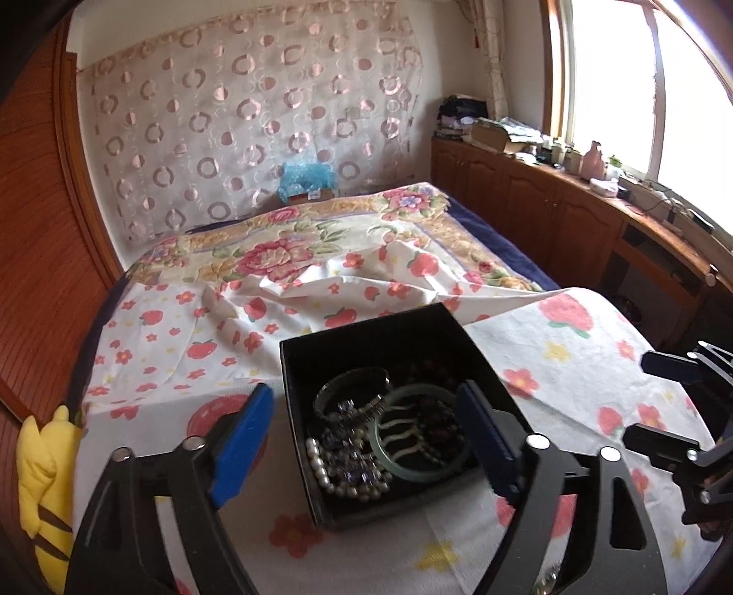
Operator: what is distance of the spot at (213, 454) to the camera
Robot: 67 mm.
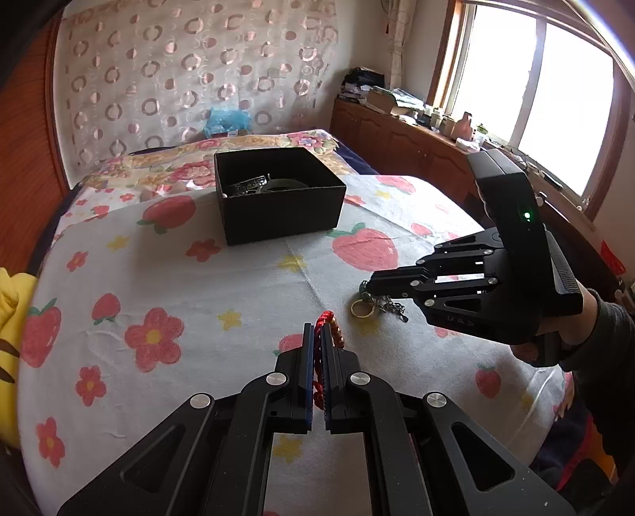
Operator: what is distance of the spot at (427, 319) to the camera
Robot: 159 mm.
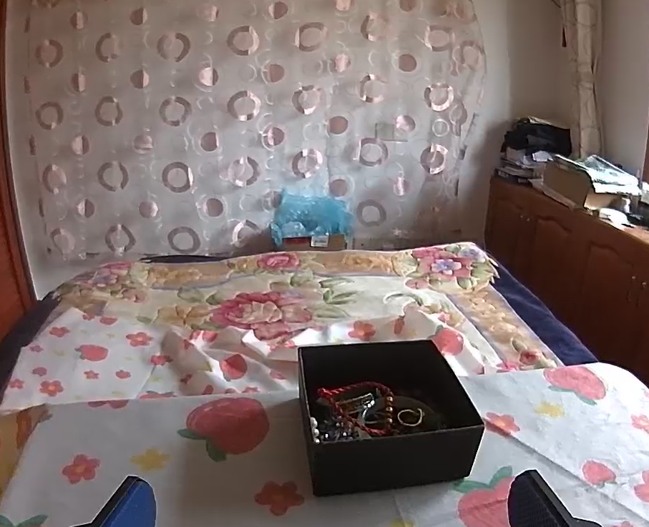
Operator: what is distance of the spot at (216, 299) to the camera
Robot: 1262 mm.
